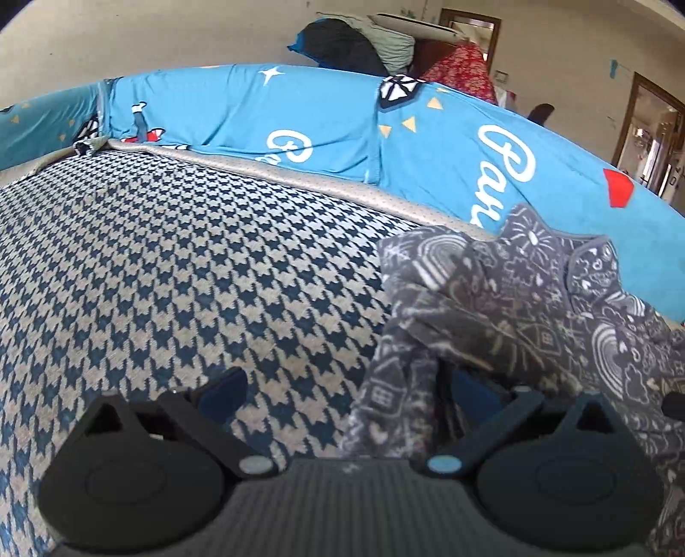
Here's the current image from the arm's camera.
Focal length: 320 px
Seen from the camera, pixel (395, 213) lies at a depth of three hundred seventy-one millimetres.
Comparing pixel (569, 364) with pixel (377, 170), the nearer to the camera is pixel (569, 364).
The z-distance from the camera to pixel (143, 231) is two hundred seventy-one millimetres.
